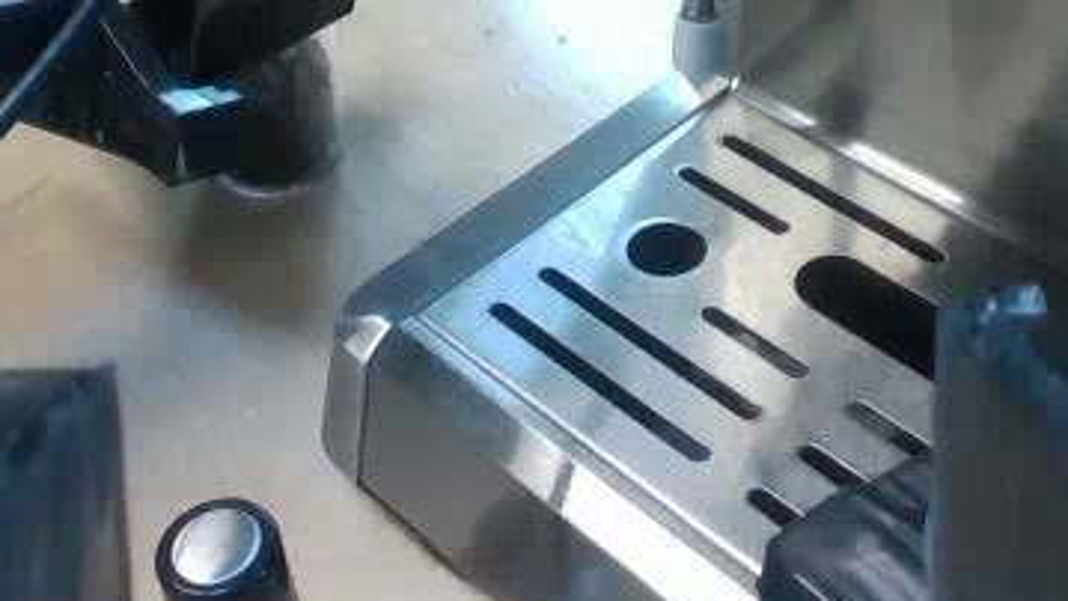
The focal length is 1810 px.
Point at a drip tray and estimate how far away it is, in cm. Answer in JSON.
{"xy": [638, 364], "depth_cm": 39.9}
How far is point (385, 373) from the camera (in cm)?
41.1
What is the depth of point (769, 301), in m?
0.410
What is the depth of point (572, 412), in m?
0.390
